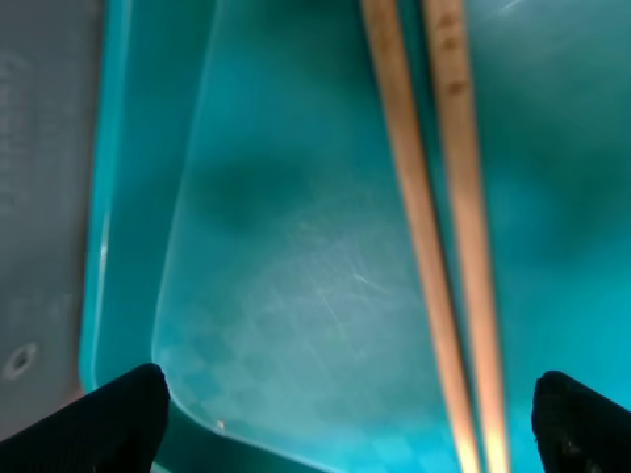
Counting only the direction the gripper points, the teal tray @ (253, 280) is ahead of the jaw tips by 40 mm.
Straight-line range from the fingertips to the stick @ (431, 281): 42 mm.
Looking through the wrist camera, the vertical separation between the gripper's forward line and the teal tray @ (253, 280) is 4 mm up.
